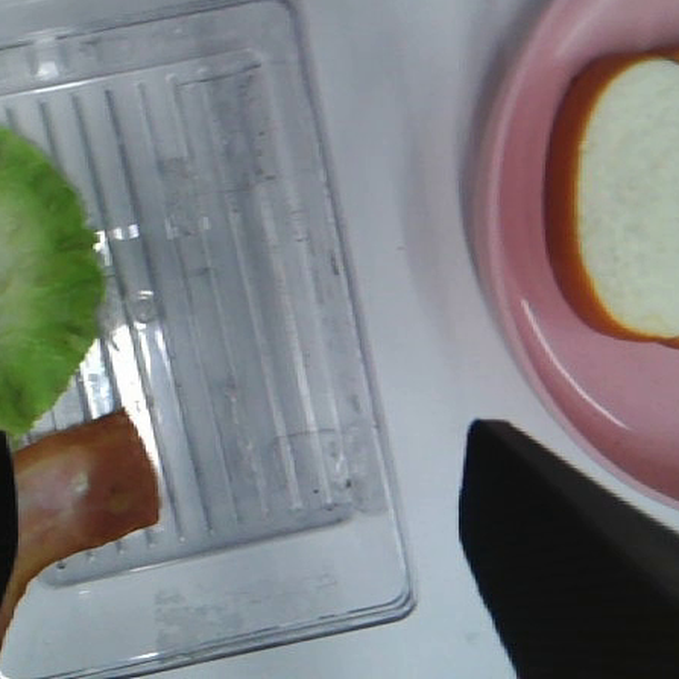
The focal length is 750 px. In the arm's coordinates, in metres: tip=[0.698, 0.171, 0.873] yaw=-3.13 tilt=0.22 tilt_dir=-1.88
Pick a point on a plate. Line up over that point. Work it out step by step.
Plate: at (640, 404)
Going straight down, the gripper lands at: (197, 308)
Gap right in the image ≈ 0.159 m
Gap up in the image ≈ -0.032 m
Image right, in the arm's axes = (cos(yaw), sin(yaw)) = (cos(-3.13), sin(-3.13)) = (-1.000, -0.012)
Image up, in the arm's axes = (-sin(yaw), cos(yaw)) = (0.012, -1.000)
Move = gap right × image right + gap up × image up = 0.159 × (-1.000, -0.012) + (-0.032) × (0.012, -1.000) = (-0.159, 0.030) m
New position = tip + move = (0.698, 0.171) + (-0.159, 0.030) = (0.539, 0.201) m
Distance to move = √((-0.159)² + 0.030²) = 0.162 m
Lined up to begin with (within 0.02 m)? 0.162 ≥ 0.02, so no
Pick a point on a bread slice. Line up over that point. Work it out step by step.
Bread slice: at (634, 204)
Going straight down, the gripper lands at: (197, 308)
Gap right in the image ≈ 0.139 m
Gap up in the image ≈ 0.039 m
Image right, in the arm's axes = (cos(yaw), sin(yaw)) = (cos(-3.13), sin(-3.13)) = (-1.000, -0.012)
Image up, in the arm's axes = (-sin(yaw), cos(yaw)) = (0.012, -1.000)
Move = gap right × image right + gap up × image up = 0.139 × (-1.000, -0.012) + 0.039 × (0.012, -1.000) = (-0.139, -0.041) m
New position = tip + move = (0.698, 0.171) + (-0.139, -0.041) = (0.559, 0.130) m
Distance to move = √((-0.139)² + (-0.041)²) = 0.145 m
Lined up to begin with (within 0.02 m)? 0.145 ≥ 0.02, so no
